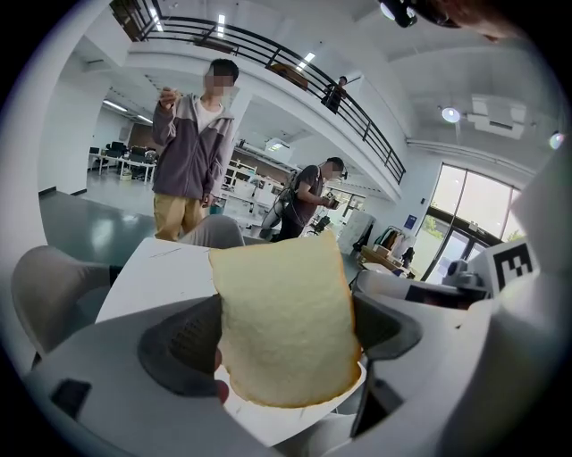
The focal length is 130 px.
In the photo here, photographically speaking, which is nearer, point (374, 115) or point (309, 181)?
point (309, 181)

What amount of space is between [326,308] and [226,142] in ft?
3.458

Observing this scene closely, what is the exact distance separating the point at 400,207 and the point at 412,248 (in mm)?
1427

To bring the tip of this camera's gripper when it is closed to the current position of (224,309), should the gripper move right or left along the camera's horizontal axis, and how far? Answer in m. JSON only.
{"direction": "left", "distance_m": 0.056}

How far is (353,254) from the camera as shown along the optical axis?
14.235 feet

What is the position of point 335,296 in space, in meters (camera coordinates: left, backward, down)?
(-0.036, -0.090, 0.050)

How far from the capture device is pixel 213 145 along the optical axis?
724 millimetres

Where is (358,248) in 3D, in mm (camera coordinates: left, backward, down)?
(-2451, -4243, 646)

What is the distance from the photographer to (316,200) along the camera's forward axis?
123.2cm

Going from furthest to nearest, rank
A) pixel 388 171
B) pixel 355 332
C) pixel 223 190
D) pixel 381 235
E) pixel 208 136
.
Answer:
pixel 381 235, pixel 388 171, pixel 223 190, pixel 208 136, pixel 355 332

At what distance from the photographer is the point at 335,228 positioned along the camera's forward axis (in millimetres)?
5264

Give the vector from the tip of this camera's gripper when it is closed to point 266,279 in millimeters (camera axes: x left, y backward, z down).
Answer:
(22, 15, -17)

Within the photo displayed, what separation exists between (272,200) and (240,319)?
7.717 ft

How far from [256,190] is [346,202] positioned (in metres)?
4.182

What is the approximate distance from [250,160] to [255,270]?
236.34 inches

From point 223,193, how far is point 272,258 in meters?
2.235

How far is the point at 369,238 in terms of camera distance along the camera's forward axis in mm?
4323

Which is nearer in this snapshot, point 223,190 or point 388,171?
point 223,190

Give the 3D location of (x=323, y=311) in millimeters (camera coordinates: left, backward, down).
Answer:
(-27, -87, 59)

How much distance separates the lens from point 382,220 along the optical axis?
408.3cm

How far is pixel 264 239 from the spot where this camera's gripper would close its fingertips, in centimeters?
287.7

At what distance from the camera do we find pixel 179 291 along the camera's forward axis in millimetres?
326

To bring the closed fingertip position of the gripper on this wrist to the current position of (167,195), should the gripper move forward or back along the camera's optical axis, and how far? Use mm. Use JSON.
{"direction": "forward", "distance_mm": 550}

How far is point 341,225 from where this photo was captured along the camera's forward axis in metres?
5.102

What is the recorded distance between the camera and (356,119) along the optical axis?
231.4 centimetres

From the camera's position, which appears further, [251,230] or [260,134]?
[260,134]

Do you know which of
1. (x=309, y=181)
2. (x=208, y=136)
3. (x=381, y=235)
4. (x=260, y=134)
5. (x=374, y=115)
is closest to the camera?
(x=208, y=136)
